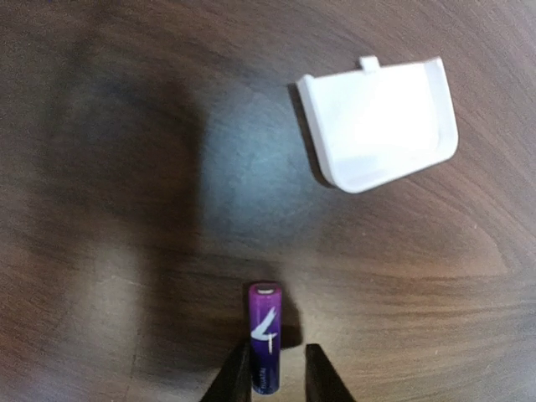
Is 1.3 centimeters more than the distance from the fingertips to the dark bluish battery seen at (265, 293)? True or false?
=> False.
